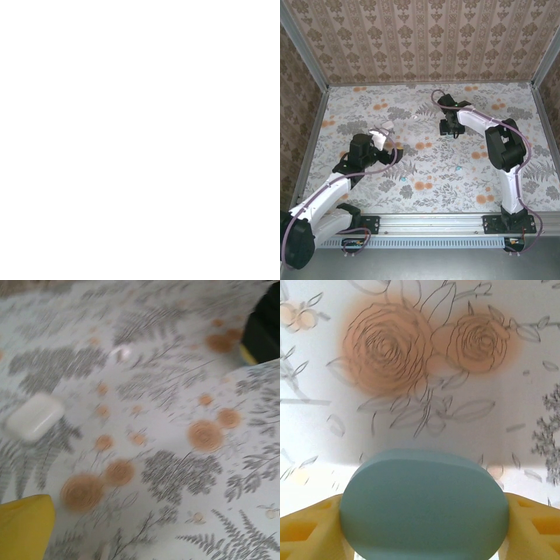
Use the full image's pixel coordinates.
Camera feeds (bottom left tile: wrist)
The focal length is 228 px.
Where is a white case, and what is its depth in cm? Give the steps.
Position in the image: (34, 417)
Endpoints: (16, 435), (56, 397)
Size in the image = sqrt((56 - 16)^2 + (435 - 397)^2) = 55 px
True size ≈ 5.8 cm
Distance = focal length * true size / size in the image = 228 * 5.8 / 55 = 24.0 cm
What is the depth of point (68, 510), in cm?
21.4
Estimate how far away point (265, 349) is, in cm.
26.1
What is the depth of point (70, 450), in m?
0.247
